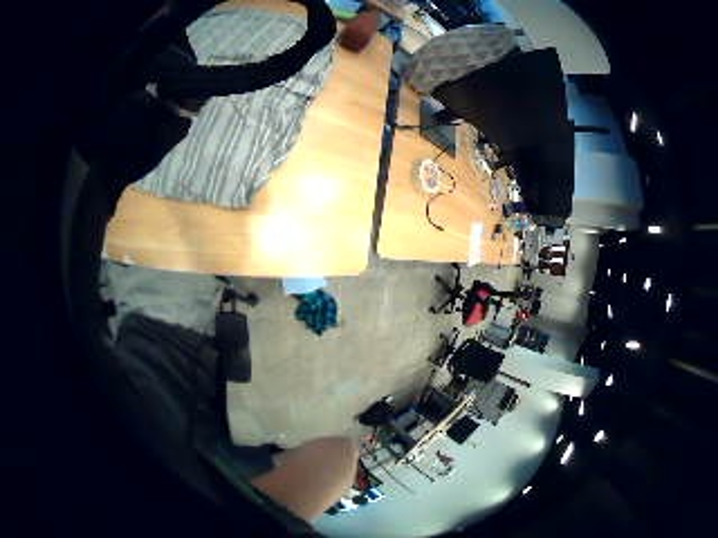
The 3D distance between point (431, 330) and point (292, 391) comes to 68.4 inches.
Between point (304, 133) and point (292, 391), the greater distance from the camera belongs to point (292, 391).
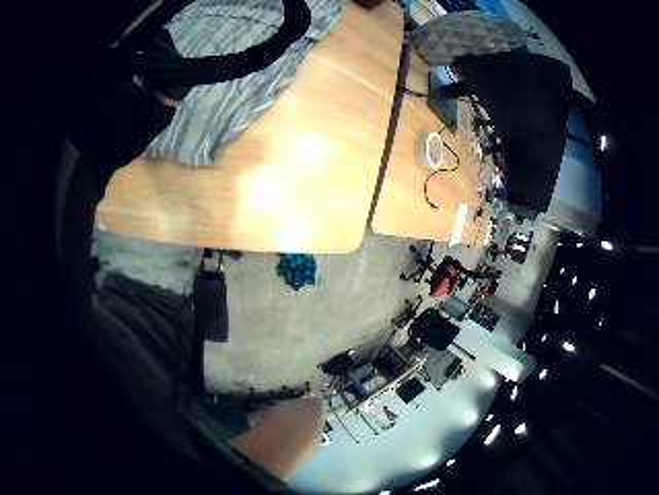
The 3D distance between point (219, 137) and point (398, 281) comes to 86.1 inches.
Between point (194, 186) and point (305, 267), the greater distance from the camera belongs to point (305, 267).
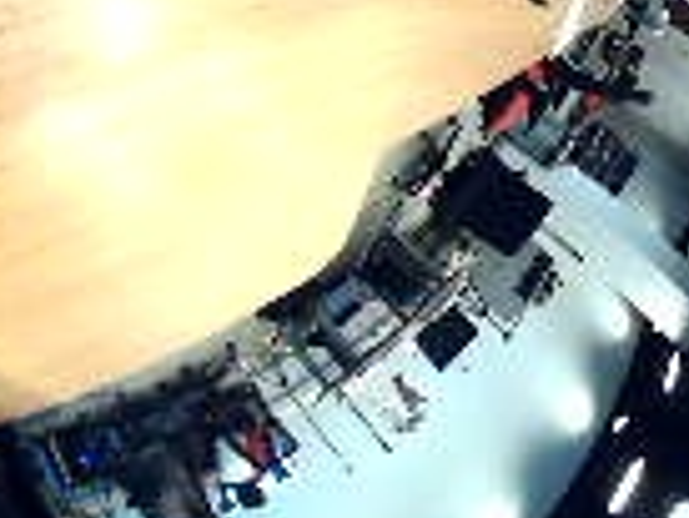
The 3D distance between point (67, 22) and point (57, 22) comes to 0.2 inches.
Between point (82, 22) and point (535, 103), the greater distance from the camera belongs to point (535, 103).
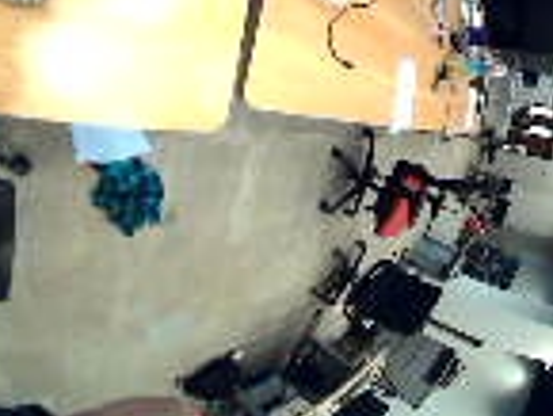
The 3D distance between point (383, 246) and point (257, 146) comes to 91.1 inches.
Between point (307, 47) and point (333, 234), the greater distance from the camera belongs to point (333, 234).
